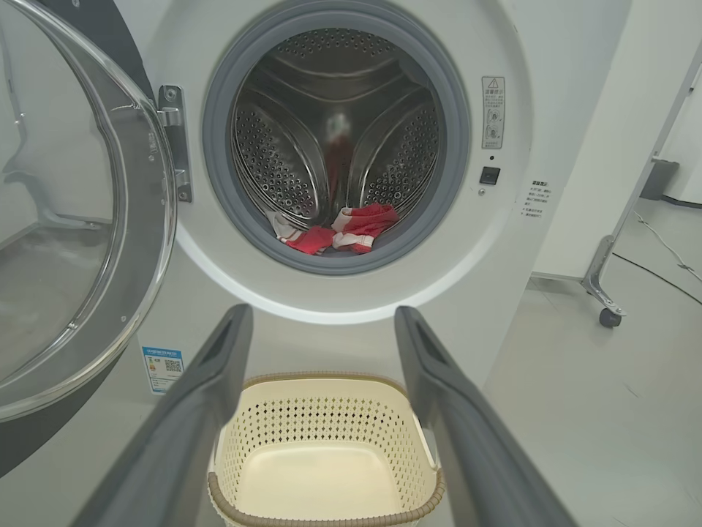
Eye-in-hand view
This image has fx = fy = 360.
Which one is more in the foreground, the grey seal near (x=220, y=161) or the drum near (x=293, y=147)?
grey seal
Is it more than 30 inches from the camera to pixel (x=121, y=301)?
No
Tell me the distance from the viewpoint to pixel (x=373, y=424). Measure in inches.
22.7
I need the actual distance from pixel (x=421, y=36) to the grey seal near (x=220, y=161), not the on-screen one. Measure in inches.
10.6
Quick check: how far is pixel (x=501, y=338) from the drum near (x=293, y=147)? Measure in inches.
19.8
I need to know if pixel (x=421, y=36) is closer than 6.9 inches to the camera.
No
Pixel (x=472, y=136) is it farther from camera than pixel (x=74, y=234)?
Yes
